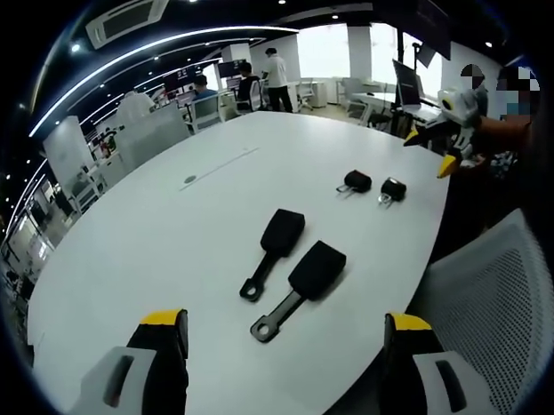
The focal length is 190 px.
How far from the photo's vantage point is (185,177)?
0.521 m

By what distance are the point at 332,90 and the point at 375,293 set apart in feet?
15.370

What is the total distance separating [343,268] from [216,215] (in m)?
0.258

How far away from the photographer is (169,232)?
0.351 meters

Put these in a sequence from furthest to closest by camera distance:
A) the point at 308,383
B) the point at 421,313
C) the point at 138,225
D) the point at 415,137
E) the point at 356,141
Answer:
the point at 356,141
the point at 138,225
the point at 415,137
the point at 421,313
the point at 308,383

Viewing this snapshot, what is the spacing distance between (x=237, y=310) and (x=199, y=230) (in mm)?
181

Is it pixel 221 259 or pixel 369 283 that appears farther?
pixel 221 259

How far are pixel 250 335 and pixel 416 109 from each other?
1.322 metres

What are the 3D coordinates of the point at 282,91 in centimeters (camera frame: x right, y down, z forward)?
(6.9, -189.7, 264.8)

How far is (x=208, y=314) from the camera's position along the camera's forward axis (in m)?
0.218

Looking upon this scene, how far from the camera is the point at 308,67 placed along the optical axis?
3.544 meters

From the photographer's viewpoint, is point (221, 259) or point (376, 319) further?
point (221, 259)

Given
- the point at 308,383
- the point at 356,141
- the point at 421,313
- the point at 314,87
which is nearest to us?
the point at 308,383

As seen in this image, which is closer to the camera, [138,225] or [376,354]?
[376,354]

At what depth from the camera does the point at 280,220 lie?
292 millimetres

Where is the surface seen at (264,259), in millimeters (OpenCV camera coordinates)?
(-18, 75, 269)

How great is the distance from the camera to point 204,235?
1.081 ft

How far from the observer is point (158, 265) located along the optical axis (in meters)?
0.289

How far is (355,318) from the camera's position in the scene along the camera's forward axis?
190 mm

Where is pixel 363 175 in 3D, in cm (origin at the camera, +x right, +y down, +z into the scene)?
(18.5, -7.2, 37.3)

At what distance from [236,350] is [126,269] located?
291mm

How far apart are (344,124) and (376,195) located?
0.481 meters

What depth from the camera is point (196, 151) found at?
66.9 centimetres
